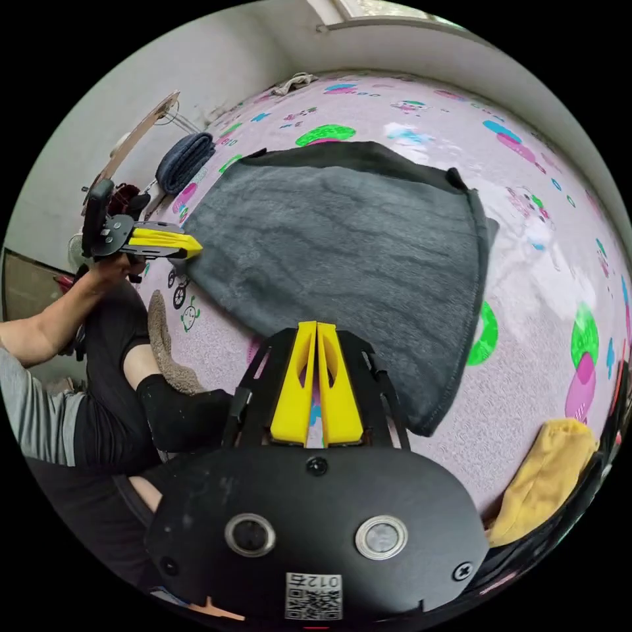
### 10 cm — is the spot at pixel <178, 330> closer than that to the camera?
No

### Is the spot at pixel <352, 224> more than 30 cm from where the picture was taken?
No

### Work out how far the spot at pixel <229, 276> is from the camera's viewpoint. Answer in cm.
22.0 cm

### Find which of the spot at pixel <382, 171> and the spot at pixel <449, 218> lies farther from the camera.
The spot at pixel <382, 171>

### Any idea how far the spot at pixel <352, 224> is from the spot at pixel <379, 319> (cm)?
10.6 cm

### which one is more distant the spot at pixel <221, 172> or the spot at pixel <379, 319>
The spot at pixel <221, 172>

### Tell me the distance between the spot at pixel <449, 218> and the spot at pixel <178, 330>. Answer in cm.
43.4 cm

